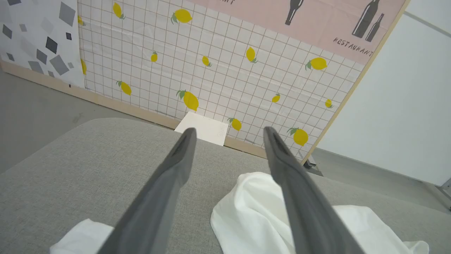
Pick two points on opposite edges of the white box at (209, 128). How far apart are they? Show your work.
Real span: about 22.2 cm
Edge pixels: (181, 120), (226, 134)
Span in the image = sqrt((226 - 181)^2 + (134 - 120)^2) = 47 px
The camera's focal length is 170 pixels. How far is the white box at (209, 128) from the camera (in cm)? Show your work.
Depth = focal length * real span / span in the image = 170 * 22.2 / 47 = 80.3 cm
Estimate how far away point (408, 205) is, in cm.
38.7
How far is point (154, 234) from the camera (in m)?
0.06
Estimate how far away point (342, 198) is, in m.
0.34
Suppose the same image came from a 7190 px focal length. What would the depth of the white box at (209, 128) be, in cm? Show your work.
Depth = focal length * real span / span in the image = 7190 * 22.2 / 47 = 3396.1 cm
